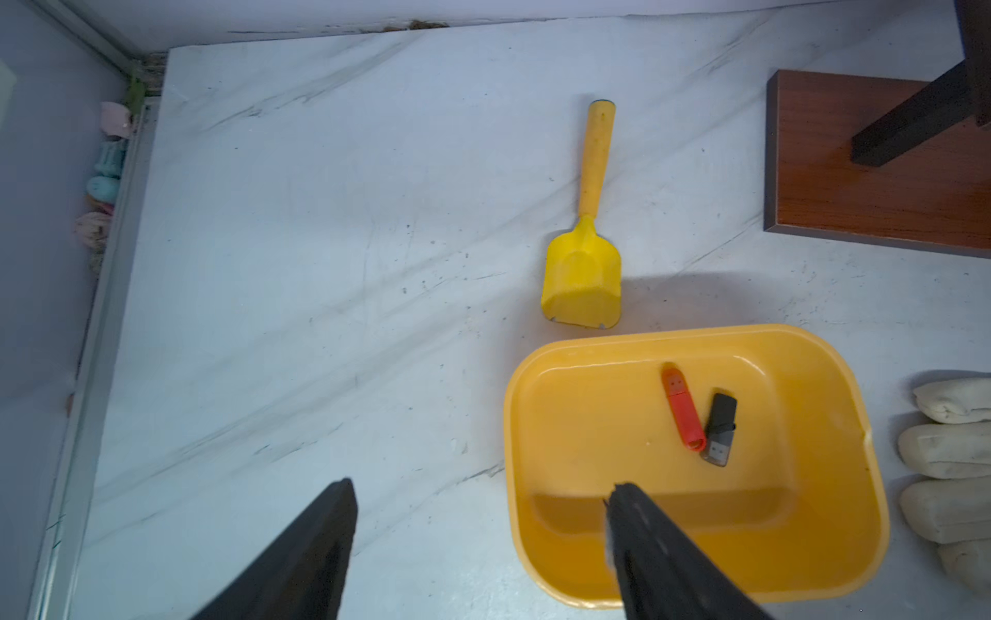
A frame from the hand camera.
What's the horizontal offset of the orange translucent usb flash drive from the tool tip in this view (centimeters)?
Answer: right by 16.0 cm
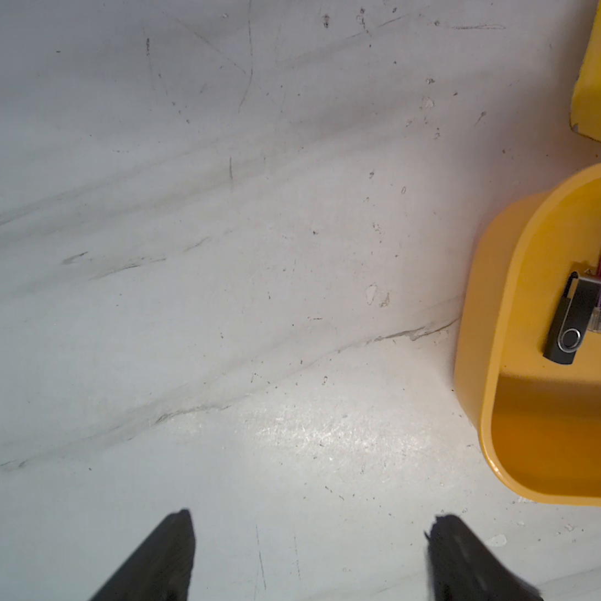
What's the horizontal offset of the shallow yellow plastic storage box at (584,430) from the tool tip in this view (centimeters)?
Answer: right by 18.5 cm
